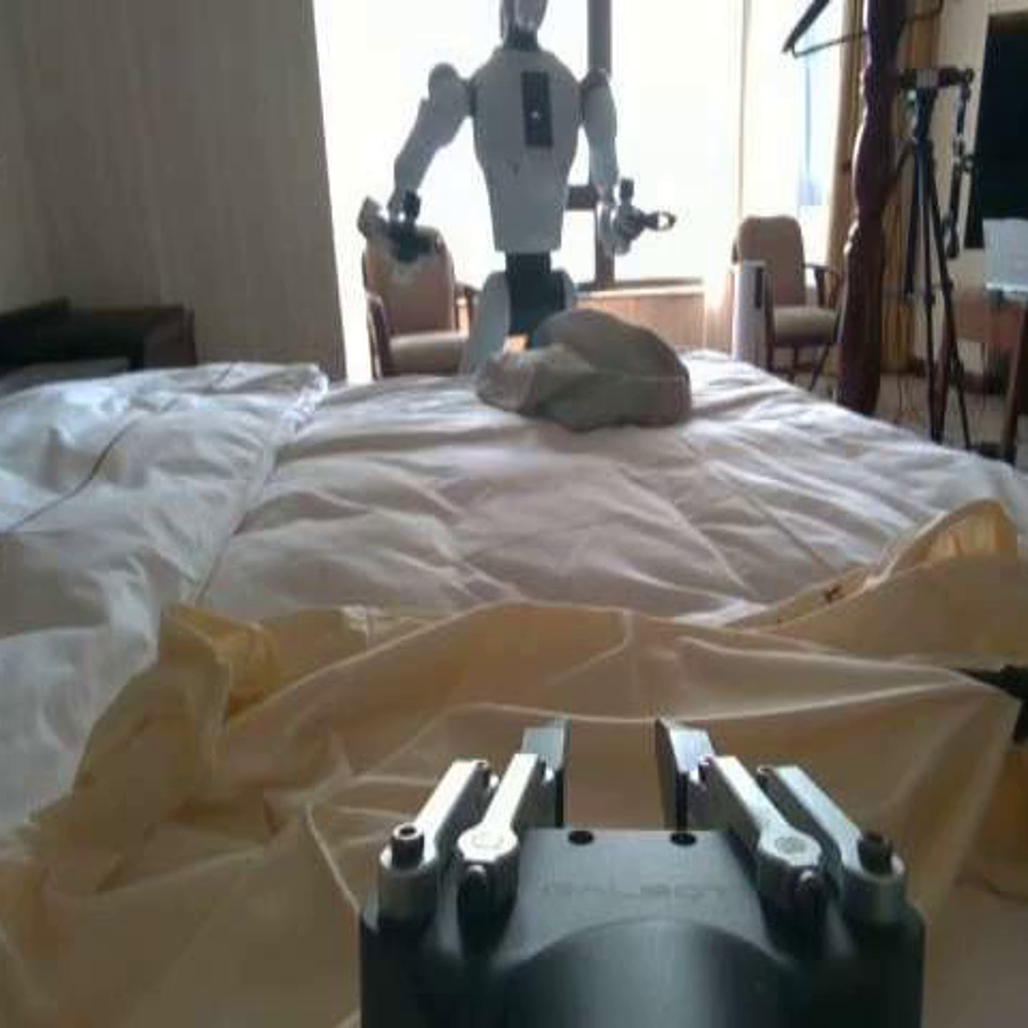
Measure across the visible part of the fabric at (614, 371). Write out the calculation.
Physical size ≈ 47.0 cm
Edge pixels: (478, 371), (688, 371)
Size in pixels = 688 - 478 = 210 px
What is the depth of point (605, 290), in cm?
471.8
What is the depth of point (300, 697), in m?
0.49
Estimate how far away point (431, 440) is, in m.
1.20
